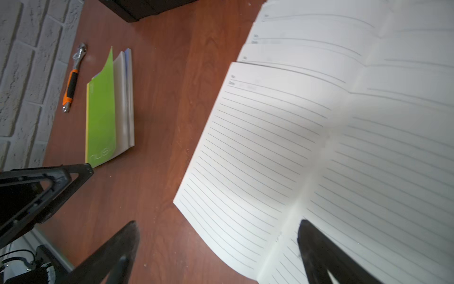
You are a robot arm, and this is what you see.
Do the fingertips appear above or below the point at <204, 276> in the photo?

above

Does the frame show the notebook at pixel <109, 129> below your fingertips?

no

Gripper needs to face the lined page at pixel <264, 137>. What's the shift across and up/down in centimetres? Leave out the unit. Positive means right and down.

+4.8, -1.0

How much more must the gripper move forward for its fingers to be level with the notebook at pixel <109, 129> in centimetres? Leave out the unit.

22.8

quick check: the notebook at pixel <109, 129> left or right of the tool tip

left

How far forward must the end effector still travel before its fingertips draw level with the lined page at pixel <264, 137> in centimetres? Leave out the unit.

9.8

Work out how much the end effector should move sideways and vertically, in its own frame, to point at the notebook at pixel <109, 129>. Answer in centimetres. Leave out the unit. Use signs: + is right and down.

-22.2, +3.8

